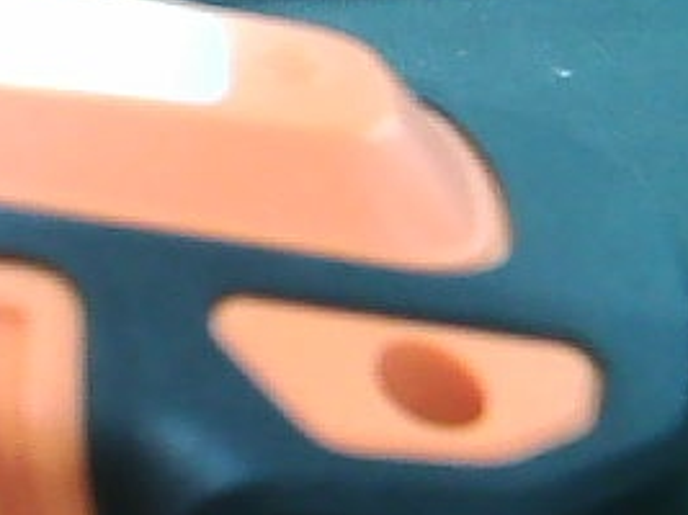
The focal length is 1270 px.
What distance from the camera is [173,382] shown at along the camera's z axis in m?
0.06

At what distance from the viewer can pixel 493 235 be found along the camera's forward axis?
7.5 centimetres

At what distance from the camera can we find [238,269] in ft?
0.22

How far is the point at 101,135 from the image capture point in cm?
7.1

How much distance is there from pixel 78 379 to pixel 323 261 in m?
0.01

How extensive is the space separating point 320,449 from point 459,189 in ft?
0.07

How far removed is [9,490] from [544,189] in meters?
0.04

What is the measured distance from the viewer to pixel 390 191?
74mm

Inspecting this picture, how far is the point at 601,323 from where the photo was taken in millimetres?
70

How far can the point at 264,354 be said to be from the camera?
6.5cm

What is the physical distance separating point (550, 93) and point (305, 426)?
0.51 metres

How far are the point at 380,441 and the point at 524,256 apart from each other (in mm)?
17

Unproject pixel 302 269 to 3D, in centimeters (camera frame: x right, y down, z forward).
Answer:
(-0.2, 0.1, 6.9)

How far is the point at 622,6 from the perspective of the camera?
2.126 ft

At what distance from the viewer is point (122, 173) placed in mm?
70

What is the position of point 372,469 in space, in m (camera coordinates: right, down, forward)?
(0.001, 0.010, 0.061)

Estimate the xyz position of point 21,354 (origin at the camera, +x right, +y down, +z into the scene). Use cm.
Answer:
(-1.6, 0.5, 6.1)
